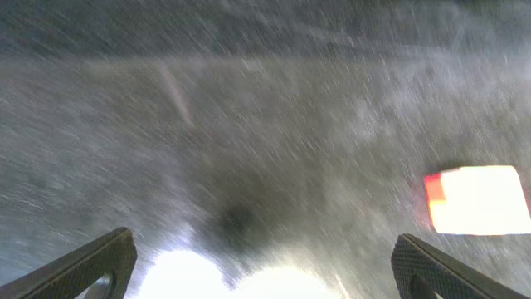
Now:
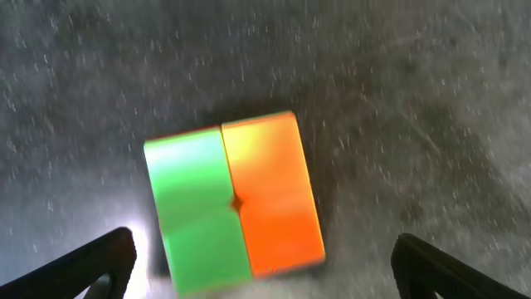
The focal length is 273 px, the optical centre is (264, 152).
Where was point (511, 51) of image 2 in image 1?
out of view
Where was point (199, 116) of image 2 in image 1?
[437, 155]
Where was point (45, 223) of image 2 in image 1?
[368, 190]
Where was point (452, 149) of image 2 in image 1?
out of view
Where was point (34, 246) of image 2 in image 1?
[363, 200]
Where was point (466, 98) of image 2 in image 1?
out of view
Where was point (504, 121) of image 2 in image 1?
out of view
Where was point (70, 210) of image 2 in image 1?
[379, 187]
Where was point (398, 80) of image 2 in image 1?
out of view
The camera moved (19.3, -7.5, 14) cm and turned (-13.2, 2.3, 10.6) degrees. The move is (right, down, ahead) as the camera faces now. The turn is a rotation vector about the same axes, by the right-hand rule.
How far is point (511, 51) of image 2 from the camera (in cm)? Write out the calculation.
Match in image 1: out of view, so can't triangulate
Depth by eye ≈ 15.6 cm
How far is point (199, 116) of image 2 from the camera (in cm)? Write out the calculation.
Match in image 1: (437, 155)
Lens distortion: small
Corrected for the turn = (437, 155) rotated by (13.2, -2.3, -10.6) degrees = (420, 60)
Parallax in x = 420 - 199 = 221 px
Pixels from centre = 420 - 264 = 156 px
Depth = (focal length × move right - pixels from centre × move ahead) / parallax = (273 × 19.3 - 156 × 14) / 221 = (5268.9 - 2184) / 221 = 3084.9 / 221 = 14.0 cm
